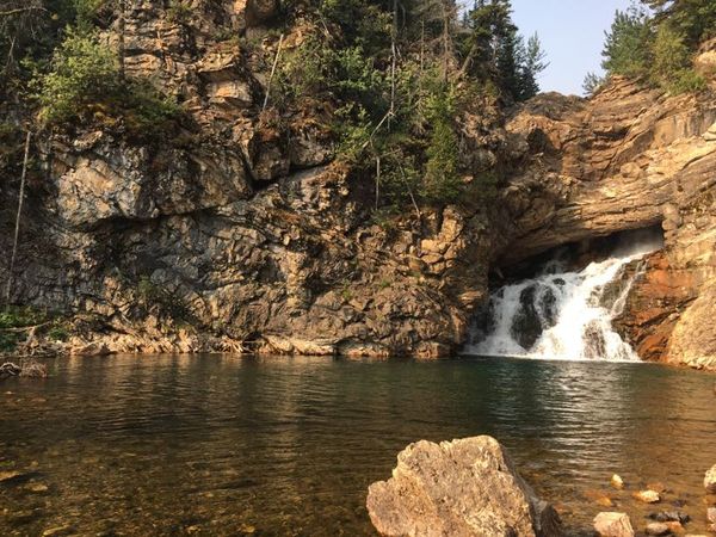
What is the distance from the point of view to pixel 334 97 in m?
49.0

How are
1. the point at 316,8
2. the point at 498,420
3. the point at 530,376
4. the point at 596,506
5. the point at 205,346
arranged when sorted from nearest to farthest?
the point at 596,506
the point at 498,420
the point at 530,376
the point at 205,346
the point at 316,8

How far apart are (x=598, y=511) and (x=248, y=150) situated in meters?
37.6

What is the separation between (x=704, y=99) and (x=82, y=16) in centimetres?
5487

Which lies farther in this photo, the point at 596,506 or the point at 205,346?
the point at 205,346

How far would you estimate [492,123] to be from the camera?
51375 mm

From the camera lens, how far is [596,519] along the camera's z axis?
7820 mm

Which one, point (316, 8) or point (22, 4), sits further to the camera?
point (316, 8)

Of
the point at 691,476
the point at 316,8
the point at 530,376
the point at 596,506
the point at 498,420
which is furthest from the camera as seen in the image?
the point at 316,8

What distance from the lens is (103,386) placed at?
19781 millimetres

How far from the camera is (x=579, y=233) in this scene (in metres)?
50.9

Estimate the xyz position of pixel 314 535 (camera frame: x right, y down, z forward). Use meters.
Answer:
(-0.63, 3.83, 7.69)

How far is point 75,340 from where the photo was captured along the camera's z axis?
33594 mm

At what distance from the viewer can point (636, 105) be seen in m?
53.5

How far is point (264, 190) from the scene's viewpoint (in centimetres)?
4197

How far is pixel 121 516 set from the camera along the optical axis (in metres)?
8.05

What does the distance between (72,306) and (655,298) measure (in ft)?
142

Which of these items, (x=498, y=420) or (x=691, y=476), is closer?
(x=691, y=476)

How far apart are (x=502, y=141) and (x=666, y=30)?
70.7ft

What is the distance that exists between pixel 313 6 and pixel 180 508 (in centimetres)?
5393

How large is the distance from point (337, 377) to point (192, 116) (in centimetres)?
2713

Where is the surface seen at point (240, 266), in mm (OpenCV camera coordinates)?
(-8617, -131, 39250)

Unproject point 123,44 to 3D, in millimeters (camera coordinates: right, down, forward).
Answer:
(-19517, -18623, 44562)
